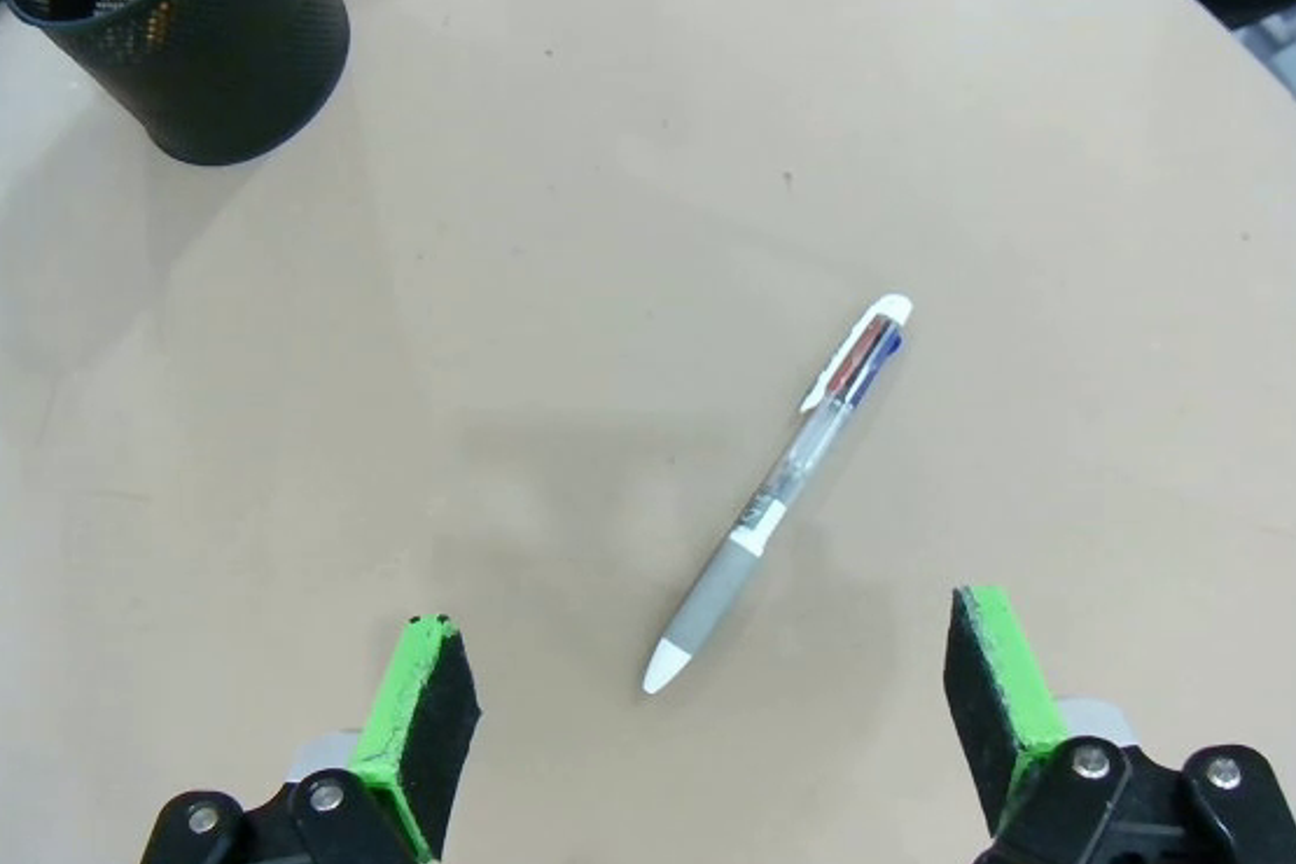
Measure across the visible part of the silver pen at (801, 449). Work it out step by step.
Physical size ~ 14.2 cm
Edges: (646, 692), (901, 295)
Apparent size = sqrt((901 - 646)**2 + (692 - 295)**2) = 472 px
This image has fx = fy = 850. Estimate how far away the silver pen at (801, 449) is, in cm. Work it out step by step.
Depth = focal length * physical size / apparent size = 850 * 14.2 / 472 = 25.6 cm
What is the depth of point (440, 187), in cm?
24.6
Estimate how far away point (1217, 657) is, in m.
0.269
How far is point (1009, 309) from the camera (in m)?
0.268
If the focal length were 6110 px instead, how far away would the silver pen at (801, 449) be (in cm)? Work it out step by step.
Depth = focal length * physical size / apparent size = 6110 * 14.2 / 472 = 183.8 cm
